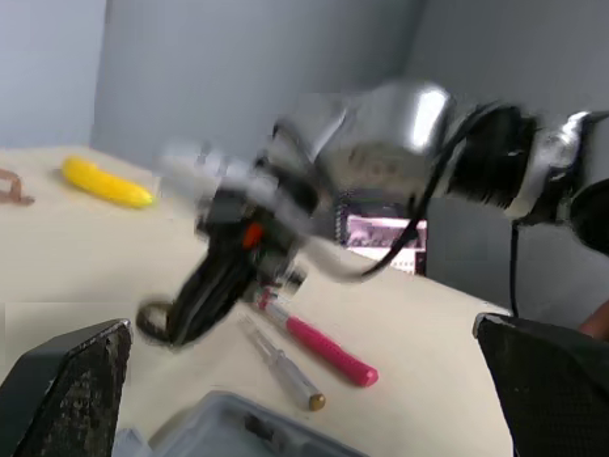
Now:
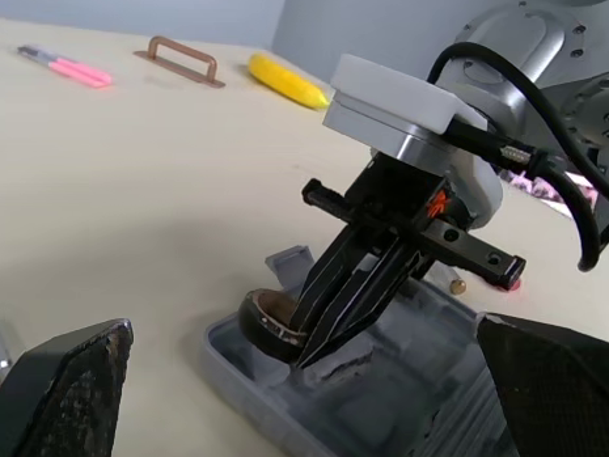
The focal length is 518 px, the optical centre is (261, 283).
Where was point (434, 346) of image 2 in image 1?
out of view
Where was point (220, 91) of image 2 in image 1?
[30, 208]
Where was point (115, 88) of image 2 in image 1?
out of view
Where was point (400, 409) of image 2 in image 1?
out of view
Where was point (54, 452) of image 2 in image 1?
on the gripper
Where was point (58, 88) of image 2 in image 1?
out of view
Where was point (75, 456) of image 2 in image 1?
on the gripper
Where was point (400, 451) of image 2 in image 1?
out of view
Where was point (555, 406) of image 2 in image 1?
on the gripper
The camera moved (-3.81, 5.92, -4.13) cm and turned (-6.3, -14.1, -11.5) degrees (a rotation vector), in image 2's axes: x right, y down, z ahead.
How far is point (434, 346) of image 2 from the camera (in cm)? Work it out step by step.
Same point in image 1: out of view, so can't triangulate
Depth by eye ≈ 31.8 cm
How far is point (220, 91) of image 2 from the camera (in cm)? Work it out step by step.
Same point in image 1: (30, 208)
Lens distortion: small
Corrected for the turn = (30, 208) rotated by (6.3, 14.1, 11.5) degrees = (189, 126)
Parallax in y = 126 − 91 = 35 px
Pixels from centre = 126 − 283 = -157 px
Depth = (focal length × move down − pixels from centre × move ahead) / parallax = (518 × 5.92 − (-157) × (-4.13)) / 35 = (3066.56 − 648.41) / 35 = 2418.15 / 35 = 69.1 cm
